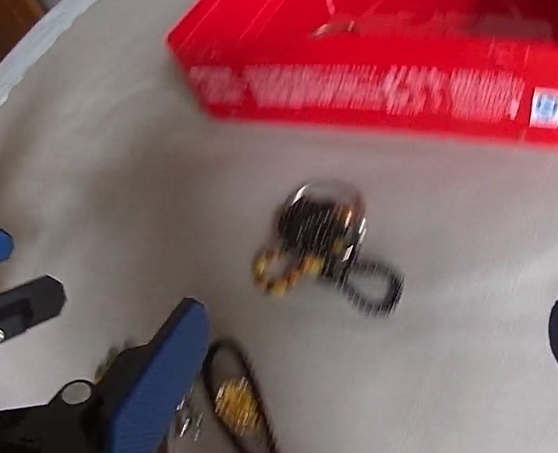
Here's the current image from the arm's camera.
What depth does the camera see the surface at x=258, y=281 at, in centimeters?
About 21.9 centimeters.

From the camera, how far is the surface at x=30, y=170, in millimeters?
Roughly 372 millimeters from the viewpoint.

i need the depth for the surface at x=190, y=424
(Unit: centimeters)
Roughly 19.4 centimeters from the viewpoint.

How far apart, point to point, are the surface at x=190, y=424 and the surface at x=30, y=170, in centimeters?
Roughly 30.0 centimeters in a straight line.

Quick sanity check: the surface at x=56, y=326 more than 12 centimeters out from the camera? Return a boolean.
True

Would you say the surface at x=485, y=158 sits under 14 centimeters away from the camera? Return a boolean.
False

